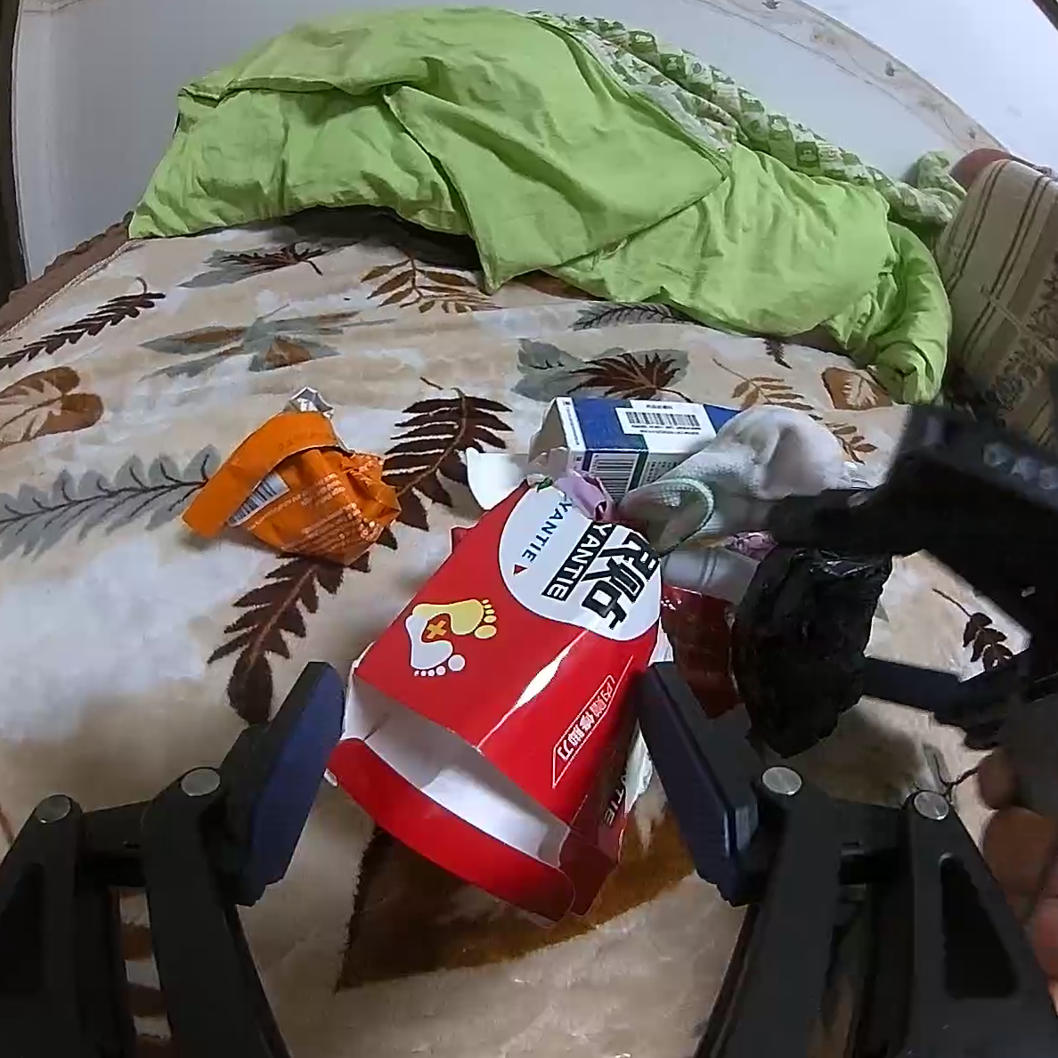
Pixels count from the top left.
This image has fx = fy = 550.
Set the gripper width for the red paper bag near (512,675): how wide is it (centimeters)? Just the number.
6.0

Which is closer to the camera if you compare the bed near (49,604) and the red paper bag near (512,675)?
red paper bag

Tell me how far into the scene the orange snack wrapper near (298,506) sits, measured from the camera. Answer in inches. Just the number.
7.7

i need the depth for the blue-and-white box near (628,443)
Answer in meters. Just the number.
0.229

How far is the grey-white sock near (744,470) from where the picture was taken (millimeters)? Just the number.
192

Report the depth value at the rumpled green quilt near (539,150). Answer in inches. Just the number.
16.7

